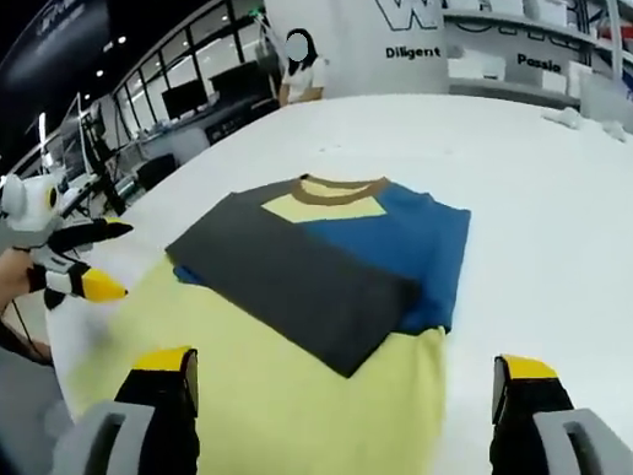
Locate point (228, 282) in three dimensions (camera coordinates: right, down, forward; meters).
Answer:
(-0.088, 0.045, 0.245)

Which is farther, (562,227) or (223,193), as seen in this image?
(223,193)

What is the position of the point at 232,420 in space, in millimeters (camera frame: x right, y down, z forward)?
(-62, 126, 141)

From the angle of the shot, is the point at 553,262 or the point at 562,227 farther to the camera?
the point at 562,227

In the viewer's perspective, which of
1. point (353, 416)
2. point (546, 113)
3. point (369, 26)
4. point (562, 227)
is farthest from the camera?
point (369, 26)

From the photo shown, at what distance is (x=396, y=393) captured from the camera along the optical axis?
135 mm

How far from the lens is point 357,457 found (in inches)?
4.28

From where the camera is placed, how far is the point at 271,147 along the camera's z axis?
1.882ft

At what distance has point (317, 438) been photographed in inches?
4.86

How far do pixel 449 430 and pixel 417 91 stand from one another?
2659 millimetres

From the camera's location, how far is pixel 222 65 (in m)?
3.10

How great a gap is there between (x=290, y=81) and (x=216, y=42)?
7.772 feet

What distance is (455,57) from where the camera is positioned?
1.45m

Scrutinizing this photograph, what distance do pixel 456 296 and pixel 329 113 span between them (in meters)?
0.71

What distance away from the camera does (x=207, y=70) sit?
3224mm

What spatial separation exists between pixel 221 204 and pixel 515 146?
0.53 metres

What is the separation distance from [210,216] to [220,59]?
3996 mm

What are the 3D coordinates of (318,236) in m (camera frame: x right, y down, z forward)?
(0.002, -0.001, 0.270)

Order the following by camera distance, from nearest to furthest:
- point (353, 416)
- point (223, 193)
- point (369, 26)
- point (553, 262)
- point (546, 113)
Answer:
1. point (353, 416)
2. point (553, 262)
3. point (223, 193)
4. point (546, 113)
5. point (369, 26)

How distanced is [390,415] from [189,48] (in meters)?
4.85

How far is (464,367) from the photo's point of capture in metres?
0.13

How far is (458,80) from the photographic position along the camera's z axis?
4.629 feet

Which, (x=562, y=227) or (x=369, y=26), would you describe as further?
(x=369, y=26)
